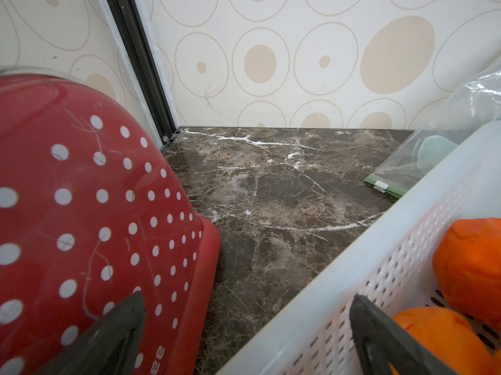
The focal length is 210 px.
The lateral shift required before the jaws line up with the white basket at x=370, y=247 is 7.3 cm to the right.
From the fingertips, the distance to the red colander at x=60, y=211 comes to 8.4 cm.
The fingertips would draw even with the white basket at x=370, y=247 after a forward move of 3.3 cm.
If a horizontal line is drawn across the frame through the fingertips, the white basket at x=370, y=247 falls above it.
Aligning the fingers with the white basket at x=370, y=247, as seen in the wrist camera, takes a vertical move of 0.2 cm up.
